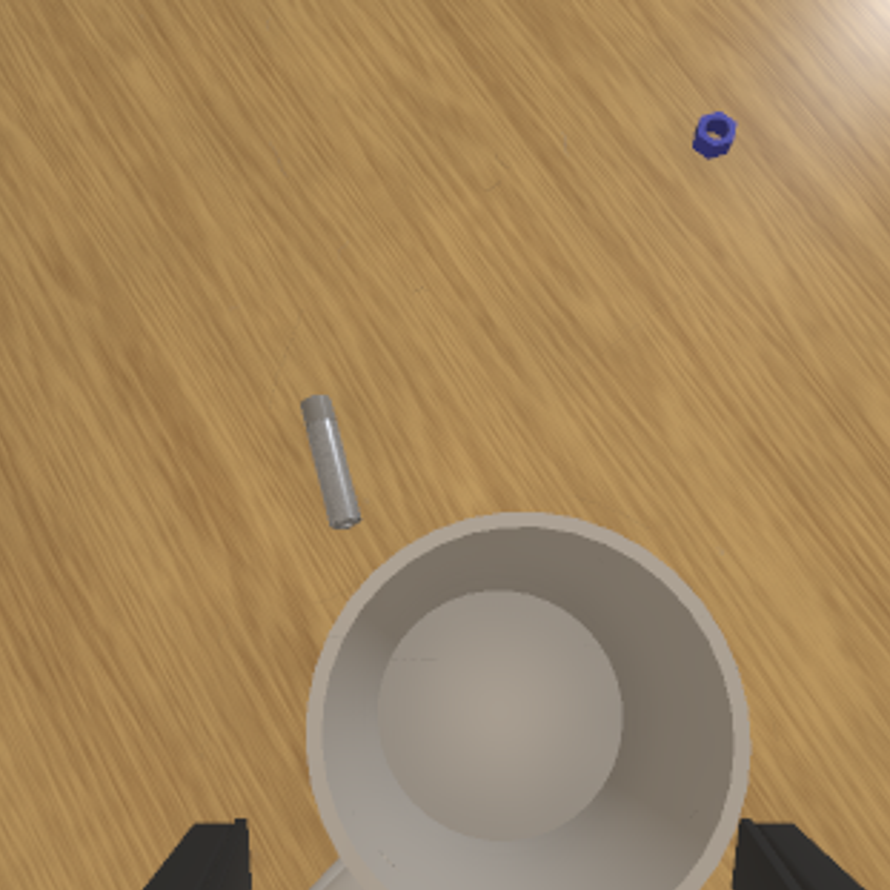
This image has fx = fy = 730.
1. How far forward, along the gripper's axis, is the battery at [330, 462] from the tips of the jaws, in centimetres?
Around 14.1 cm
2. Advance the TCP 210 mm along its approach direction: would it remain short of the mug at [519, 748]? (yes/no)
No
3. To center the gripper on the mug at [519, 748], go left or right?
Right
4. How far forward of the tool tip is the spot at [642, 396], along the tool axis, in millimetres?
Around 157 mm
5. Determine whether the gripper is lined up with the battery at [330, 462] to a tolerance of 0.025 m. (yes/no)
No
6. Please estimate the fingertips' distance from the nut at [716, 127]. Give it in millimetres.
Around 267 mm
